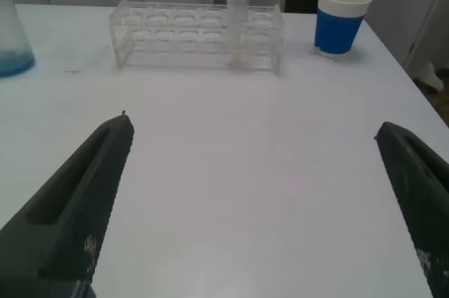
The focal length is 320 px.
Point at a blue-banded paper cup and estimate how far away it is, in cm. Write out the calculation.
Position in the image: (343, 8)
Edge pixels: (318, 20), (360, 23)
Apparent size = √((360 - 318)² + (23 - 20)²) = 42 px
Physical size ≈ 6.3 cm
Distance from the camera = focal length · physical size / apparent size = 320 · 6.3 / 42 = 48.0 cm
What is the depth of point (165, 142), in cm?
35.7
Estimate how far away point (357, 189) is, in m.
0.32
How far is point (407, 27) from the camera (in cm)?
149.5
